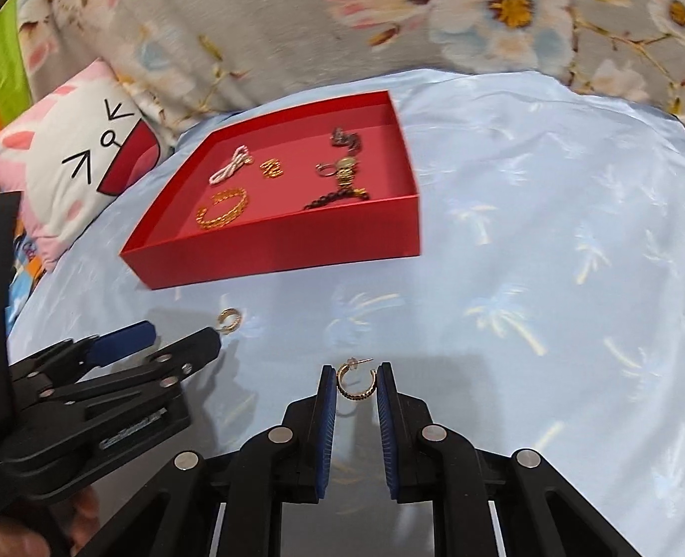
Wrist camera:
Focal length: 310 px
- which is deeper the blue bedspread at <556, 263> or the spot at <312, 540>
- The blue bedspread at <556, 263> sits farther back.
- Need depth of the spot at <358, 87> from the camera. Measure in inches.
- Estimated at 16.5 inches.
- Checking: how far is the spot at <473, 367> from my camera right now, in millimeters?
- Maybe 148 millimeters.
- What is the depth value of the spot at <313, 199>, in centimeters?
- The depth is 27.8 centimeters.
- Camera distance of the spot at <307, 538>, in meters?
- Approximately 0.106 meters.
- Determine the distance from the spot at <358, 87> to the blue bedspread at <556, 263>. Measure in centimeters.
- I'd say 39.8 centimeters.
